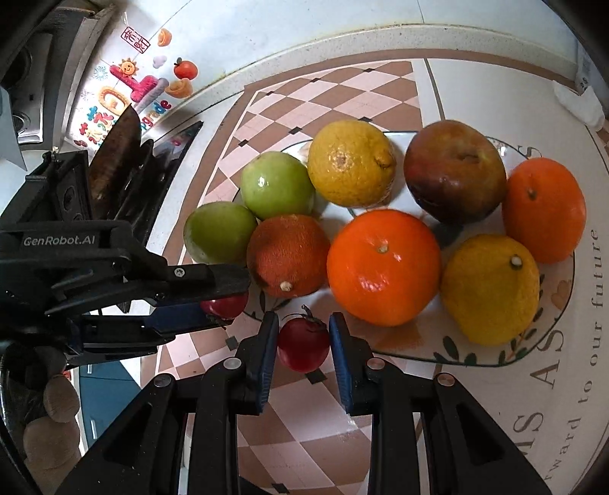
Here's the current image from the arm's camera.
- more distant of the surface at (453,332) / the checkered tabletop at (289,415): the checkered tabletop at (289,415)
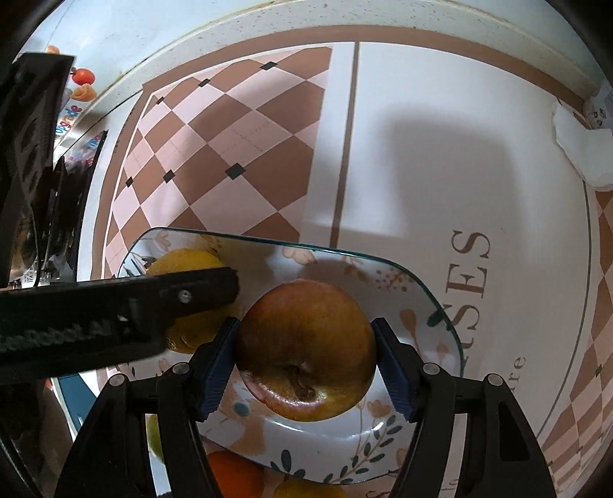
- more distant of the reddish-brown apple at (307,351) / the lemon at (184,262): the lemon
